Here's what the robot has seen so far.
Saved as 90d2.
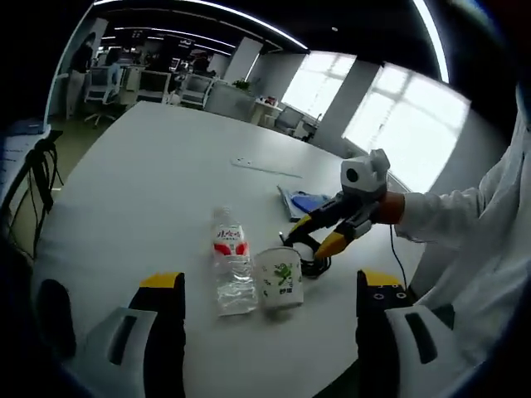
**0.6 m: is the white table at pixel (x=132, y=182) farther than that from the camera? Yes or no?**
no

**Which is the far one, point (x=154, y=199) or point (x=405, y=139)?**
point (x=405, y=139)

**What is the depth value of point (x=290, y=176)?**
0.63 m

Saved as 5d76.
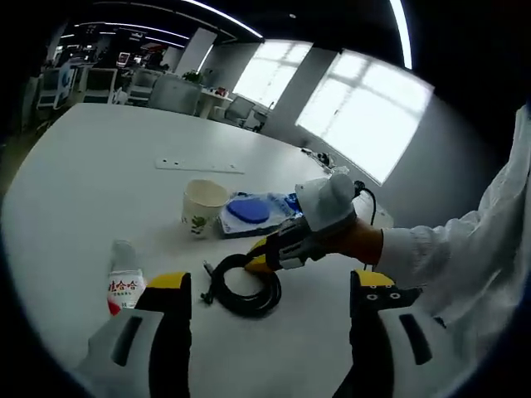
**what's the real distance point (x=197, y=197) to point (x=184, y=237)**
0.07 m

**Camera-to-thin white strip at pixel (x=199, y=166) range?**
0.46 m

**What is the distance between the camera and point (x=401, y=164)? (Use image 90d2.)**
1.96 m

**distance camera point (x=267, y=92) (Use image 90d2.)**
4.83 m

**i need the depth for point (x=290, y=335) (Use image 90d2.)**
0.19 m

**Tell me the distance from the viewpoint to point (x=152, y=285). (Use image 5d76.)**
0.07 m

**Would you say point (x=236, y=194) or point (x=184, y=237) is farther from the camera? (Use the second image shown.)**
point (x=236, y=194)

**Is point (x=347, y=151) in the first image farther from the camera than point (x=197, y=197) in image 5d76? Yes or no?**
yes

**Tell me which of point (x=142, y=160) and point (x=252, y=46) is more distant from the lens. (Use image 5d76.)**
point (x=252, y=46)

